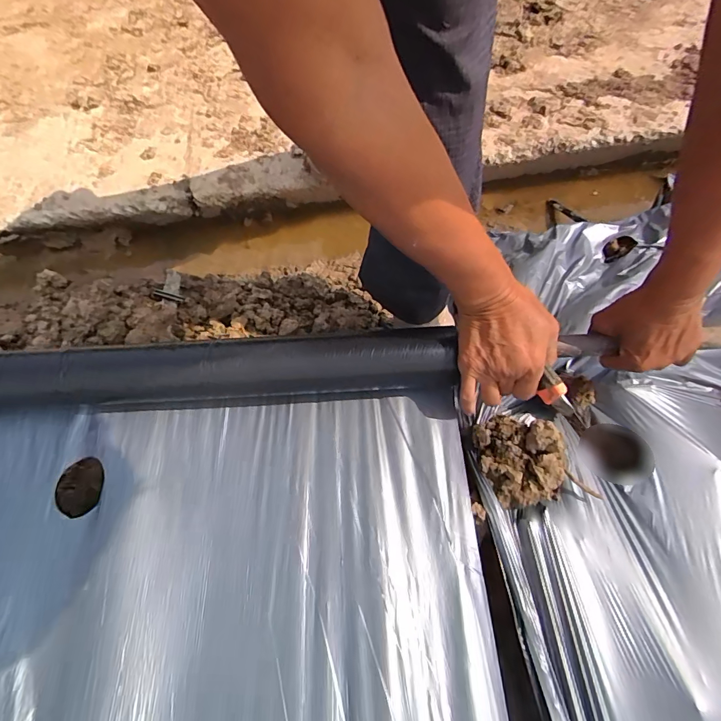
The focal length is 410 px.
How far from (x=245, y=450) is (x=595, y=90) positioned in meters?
1.068

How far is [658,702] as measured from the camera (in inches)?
14.68

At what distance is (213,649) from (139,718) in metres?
0.068

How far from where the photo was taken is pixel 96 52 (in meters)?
1.126

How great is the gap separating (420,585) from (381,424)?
0.509 ft

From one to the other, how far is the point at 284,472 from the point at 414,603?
173mm

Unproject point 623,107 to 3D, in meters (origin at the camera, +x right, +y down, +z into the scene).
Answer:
(0.573, -0.551, 0.890)

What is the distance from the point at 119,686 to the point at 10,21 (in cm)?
178.7

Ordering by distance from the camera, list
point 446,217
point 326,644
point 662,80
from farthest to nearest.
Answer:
point 662,80
point 326,644
point 446,217

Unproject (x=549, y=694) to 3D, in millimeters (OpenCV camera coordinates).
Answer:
(164, 291, 356)

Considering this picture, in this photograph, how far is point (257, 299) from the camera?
71.1 cm

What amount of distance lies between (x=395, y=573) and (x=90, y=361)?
1.222 ft

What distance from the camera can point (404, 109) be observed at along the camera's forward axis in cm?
25.1

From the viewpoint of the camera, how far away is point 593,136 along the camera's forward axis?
0.868 m

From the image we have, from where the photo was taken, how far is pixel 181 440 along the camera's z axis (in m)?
0.445

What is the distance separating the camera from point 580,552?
43.3 centimetres

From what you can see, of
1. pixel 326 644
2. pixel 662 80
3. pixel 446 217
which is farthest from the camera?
pixel 662 80

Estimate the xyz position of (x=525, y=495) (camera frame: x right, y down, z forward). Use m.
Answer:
(0.174, 0.142, 0.430)

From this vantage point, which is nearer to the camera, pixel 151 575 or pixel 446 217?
pixel 446 217

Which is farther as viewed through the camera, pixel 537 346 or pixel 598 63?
pixel 598 63

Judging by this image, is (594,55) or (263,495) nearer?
(263,495)

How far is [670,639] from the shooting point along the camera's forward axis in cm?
39.9

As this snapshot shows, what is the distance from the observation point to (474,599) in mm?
365
